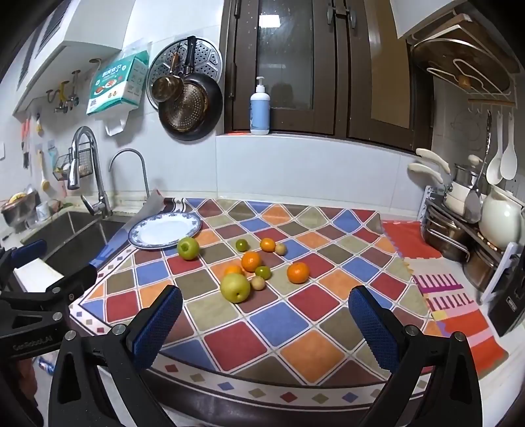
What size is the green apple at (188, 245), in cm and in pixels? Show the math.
Actual size ≈ 5.0 cm
Endpoints: (188, 236), (188, 260)
Size in the image = 260 - 236 = 24 px
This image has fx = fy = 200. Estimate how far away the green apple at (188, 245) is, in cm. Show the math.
Depth = focal length × actual size / size in the image = 200 × 5.0 / 24 = 41.7 cm
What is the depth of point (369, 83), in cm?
47.5
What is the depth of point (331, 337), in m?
0.255
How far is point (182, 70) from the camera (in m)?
0.455
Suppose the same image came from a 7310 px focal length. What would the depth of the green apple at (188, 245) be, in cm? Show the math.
Depth = focal length × actual size / size in the image = 7310 × 5.0 / 24 = 1522.9 cm
